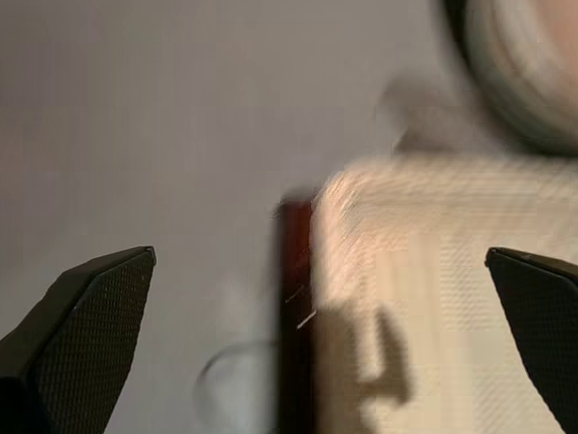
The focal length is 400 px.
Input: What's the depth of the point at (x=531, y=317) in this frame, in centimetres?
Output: 9.3 centimetres
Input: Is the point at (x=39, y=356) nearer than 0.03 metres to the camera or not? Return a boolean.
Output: false
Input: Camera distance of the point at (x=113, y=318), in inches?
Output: 3.3 inches
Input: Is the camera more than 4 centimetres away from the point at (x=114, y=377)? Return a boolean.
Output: true
